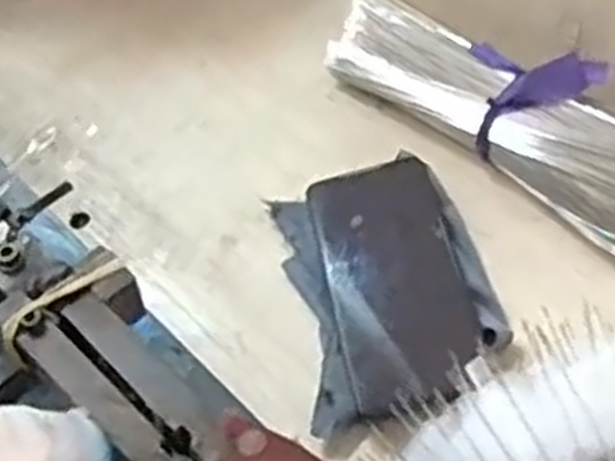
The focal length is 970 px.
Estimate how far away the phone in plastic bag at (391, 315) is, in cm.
55.9
